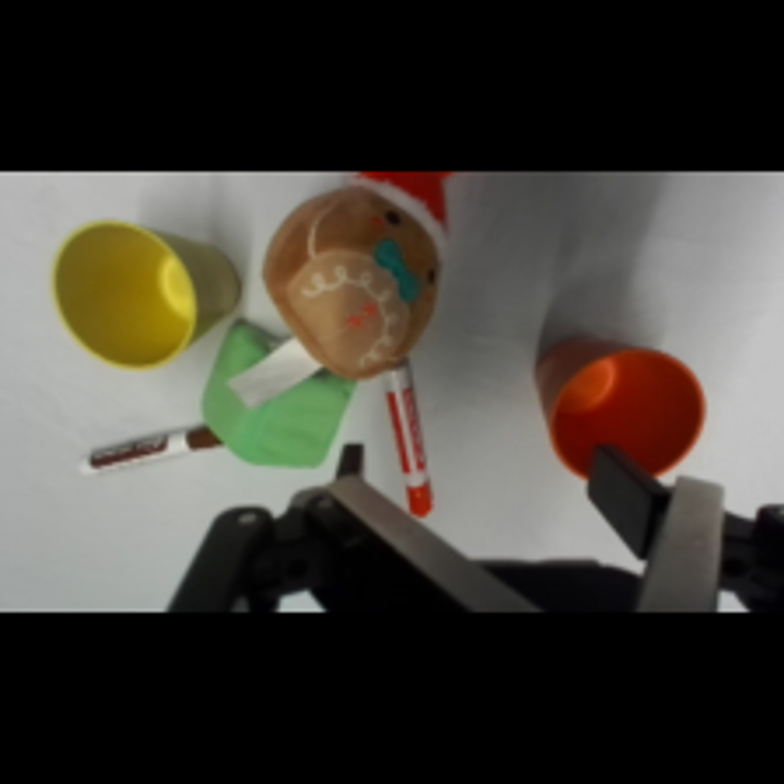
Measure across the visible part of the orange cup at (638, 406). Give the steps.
Actual size ≈ 9.4 cm
Opposite edges: (549, 410), (706, 403)
Size in the image = √((706 − 549)² + (410 − 403)²) = 157 px
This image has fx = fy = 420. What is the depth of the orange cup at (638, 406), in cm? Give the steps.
Depth = focal length × actual size / size in the image = 420 × 9.4 / 157 = 25.1 cm
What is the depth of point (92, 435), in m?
0.34
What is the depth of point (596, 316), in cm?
28.0
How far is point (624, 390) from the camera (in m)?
0.28
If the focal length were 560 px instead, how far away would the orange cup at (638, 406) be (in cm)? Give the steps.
Depth = focal length × actual size / size in the image = 560 × 9.4 / 157 = 33.5 cm
